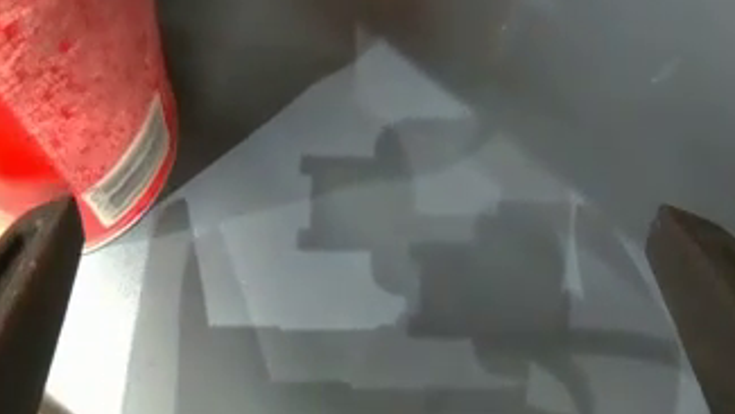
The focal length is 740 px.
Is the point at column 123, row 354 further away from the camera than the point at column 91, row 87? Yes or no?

Yes

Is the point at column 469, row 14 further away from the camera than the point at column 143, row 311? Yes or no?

Yes

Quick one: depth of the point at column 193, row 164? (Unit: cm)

About 20.0 centimeters from the camera.

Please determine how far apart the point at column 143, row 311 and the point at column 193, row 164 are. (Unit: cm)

roughly 4.2 centimeters

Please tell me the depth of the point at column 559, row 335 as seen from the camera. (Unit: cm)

20.9 centimeters from the camera.

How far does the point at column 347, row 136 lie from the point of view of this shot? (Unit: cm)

Looks like 21.2 centimeters.

